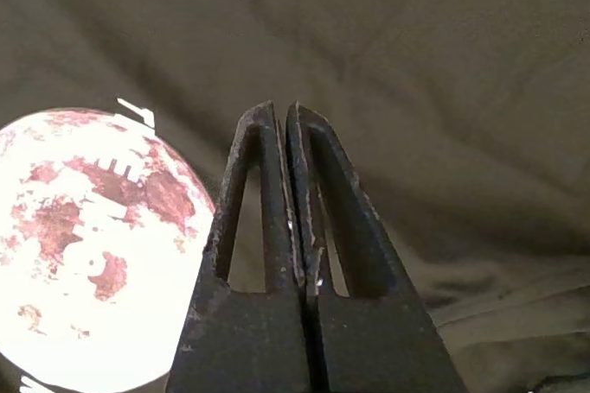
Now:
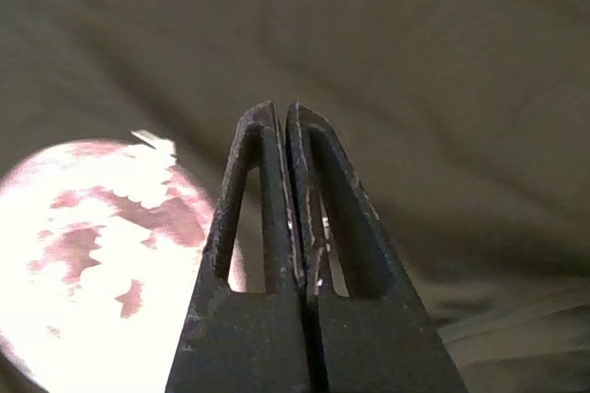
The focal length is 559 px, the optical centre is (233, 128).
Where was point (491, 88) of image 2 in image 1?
[497, 58]
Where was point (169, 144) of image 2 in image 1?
[153, 114]
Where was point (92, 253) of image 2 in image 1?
[74, 229]
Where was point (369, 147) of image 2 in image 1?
[367, 119]
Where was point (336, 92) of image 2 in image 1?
[332, 60]
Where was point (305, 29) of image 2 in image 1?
out of view
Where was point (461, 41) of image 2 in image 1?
[467, 6]
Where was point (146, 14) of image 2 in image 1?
out of view
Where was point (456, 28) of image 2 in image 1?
out of view
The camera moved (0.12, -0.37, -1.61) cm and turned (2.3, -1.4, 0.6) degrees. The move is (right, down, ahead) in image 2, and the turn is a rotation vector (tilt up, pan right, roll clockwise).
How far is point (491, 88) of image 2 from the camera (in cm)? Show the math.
In image 1: (497, 58)
Lens distortion: small
Without the rotation = (497, 58) rotated by (-2.3, 1.4, -0.6) degrees = (512, 77)
Disparity in x = 512 - 491 = 21 px
Pixels from centre = 512 - 233 = 279 px
Depth = (focal length × move right - pixels from centre × move ahead) / disparity = (559 × 0.12 - 279 × (-1.61)) / 21 = (67.08 - (-449.19)) / 21 = 516.27 / 21 = 24.6 cm
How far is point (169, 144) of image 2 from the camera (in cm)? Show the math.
In image 1: (153, 114)
Lens distortion: small
Without the rotation = (153, 114) rotated by (-2.3, 1.4, -0.6) degrees = (167, 137)
Disparity in y = 137 - 144 = -7 px, too small to triangulate
Estimated depth ≈ 26.9 cm
